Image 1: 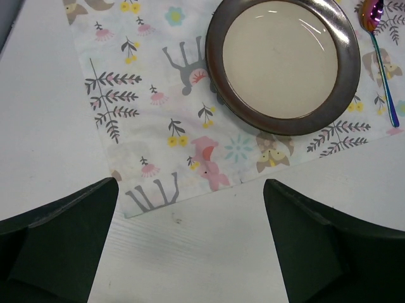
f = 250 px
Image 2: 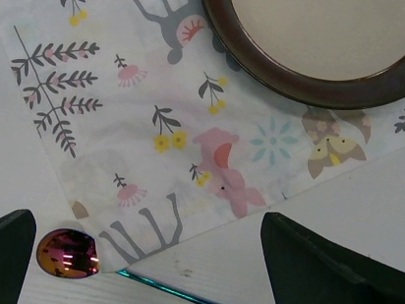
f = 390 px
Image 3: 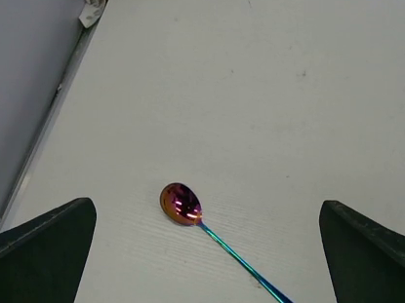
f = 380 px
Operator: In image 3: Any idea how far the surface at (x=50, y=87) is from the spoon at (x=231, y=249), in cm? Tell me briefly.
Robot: Best guess: 32.2 centimetres.
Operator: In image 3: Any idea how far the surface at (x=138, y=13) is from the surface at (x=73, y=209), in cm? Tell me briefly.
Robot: roughly 45.5 centimetres
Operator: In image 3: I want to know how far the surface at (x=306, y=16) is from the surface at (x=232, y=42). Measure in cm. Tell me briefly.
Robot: Around 11.4 centimetres.
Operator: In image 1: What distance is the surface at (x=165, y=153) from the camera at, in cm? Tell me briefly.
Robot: About 33.4 centimetres.
